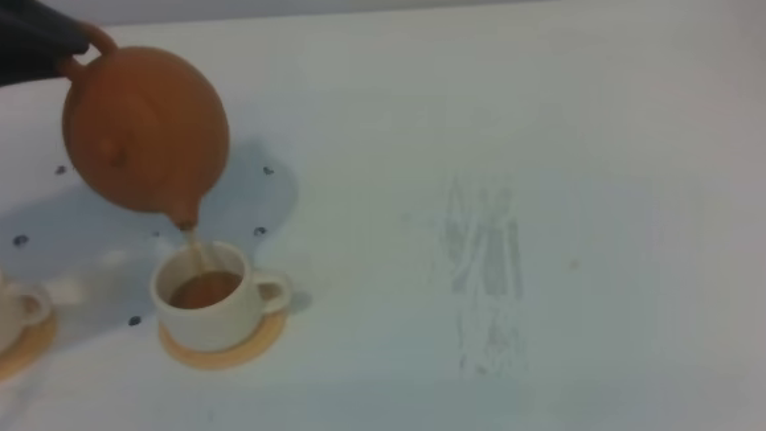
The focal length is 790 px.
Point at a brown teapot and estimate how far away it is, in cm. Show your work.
Location: (146, 131)
Edge pixels: (109, 200), (165, 51)
Size in the image = sqrt((165 - 109)^2 + (200 - 51)^2) = 159 px
Actual size ≈ 7.7 cm
Depth = focal length * actual size / size in the image = 790 * 7.7 / 159 = 38.3 cm
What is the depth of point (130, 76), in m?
0.37
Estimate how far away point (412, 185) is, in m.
0.54
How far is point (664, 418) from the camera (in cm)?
39.8
